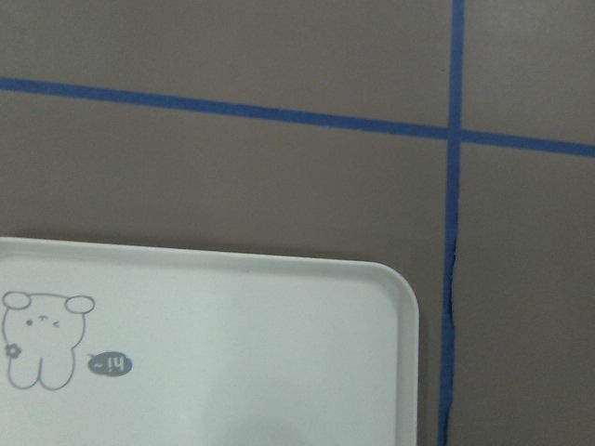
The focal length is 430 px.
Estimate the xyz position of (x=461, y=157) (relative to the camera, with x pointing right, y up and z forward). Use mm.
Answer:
(123, 51, 325)

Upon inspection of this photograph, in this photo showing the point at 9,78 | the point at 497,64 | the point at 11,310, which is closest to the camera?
the point at 11,310

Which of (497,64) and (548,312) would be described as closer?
(548,312)

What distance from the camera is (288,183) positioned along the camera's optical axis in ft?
1.028

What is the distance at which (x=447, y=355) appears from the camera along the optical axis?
0.305 metres

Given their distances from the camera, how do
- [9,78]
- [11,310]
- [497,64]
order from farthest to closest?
[497,64]
[9,78]
[11,310]

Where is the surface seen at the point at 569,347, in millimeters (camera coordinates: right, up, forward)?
(197, -89, 312)

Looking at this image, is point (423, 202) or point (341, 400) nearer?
point (341, 400)

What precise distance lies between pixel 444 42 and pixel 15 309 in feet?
1.204

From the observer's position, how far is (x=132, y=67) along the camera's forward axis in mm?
317

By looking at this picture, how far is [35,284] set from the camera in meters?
0.291

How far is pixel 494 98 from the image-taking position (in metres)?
0.334

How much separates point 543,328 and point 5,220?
15.25 inches

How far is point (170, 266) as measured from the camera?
0.298 meters

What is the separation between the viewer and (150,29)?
12.67 inches

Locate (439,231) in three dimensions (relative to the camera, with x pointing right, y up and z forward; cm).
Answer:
(10.3, -0.5, 31.6)

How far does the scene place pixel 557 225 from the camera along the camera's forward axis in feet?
1.062

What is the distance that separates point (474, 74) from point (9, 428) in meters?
0.413

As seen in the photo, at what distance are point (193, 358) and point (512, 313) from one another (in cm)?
22.8

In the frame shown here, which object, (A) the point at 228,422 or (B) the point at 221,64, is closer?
(A) the point at 228,422

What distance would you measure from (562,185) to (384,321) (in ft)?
0.568

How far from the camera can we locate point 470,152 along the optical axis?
1.071ft

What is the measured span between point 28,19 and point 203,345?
0.888 ft
